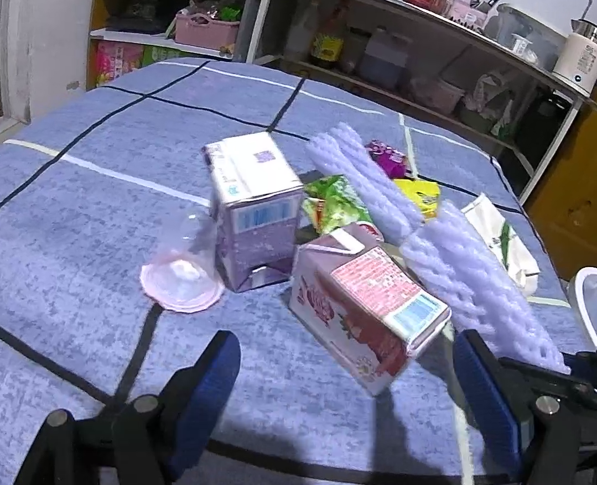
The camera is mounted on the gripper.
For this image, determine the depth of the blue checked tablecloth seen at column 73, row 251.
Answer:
Maybe 0.176 m.
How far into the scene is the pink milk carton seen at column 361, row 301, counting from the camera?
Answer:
It's roughly 0.139 m from the lens.
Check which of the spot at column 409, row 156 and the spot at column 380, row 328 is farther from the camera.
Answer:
That's the spot at column 409, row 156.
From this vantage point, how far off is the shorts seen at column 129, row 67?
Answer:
I don't see the shorts anywhere in the frame.
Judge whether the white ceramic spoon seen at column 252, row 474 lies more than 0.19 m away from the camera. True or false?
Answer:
I don't see any white ceramic spoon in this image.
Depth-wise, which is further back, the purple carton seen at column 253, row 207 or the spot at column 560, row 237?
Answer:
My answer is the spot at column 560, row 237.
